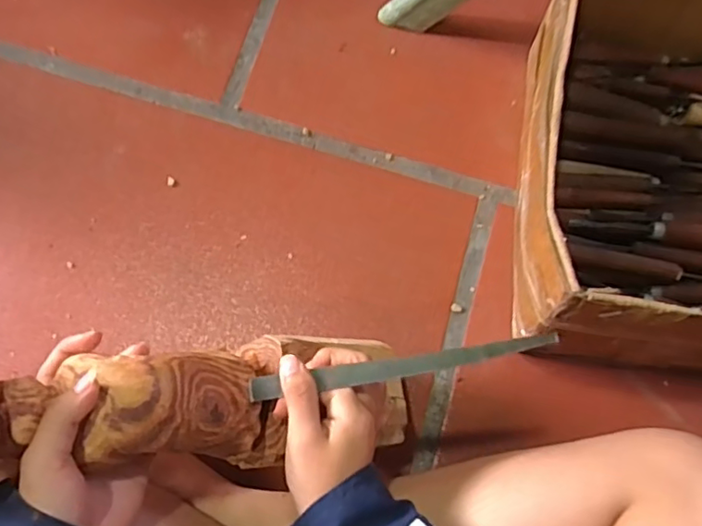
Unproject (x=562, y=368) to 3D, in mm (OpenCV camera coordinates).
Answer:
(194, 98, 531)

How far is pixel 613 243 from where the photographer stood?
525 millimetres

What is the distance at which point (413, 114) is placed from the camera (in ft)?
2.061

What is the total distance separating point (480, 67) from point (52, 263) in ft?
1.481

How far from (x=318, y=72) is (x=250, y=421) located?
0.395 metres

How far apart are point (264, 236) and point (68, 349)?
0.807 ft

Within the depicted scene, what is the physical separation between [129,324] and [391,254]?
0.246 m

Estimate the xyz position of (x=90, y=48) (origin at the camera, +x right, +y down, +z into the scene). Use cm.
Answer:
(-25.8, -20.7, 64.0)

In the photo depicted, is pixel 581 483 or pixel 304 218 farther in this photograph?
pixel 304 218

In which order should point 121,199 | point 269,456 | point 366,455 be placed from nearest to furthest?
point 366,455 → point 269,456 → point 121,199

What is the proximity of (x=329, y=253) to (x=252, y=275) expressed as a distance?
0.074 m

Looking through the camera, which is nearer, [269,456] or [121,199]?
[269,456]

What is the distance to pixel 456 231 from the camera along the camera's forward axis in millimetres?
581

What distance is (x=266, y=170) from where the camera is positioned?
595 millimetres

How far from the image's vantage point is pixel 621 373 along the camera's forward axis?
534 mm

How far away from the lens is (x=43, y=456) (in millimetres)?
297

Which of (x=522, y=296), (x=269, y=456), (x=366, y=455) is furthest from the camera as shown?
(x=522, y=296)

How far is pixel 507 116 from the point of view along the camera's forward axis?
24.30 inches

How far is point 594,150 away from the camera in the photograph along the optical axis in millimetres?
576

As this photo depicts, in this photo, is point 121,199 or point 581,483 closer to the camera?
point 581,483

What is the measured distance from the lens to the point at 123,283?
545 millimetres

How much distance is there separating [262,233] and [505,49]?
1.012 ft

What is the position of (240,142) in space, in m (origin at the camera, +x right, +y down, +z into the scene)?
(-0.106, -0.113, 0.609)
